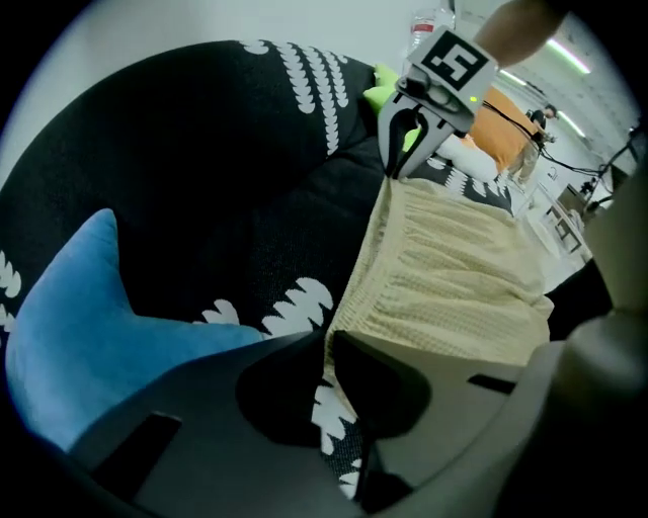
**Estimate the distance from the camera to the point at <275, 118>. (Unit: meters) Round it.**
0.19

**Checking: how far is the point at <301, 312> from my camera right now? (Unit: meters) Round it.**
0.14

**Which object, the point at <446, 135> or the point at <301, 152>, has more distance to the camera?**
point at <301, 152>

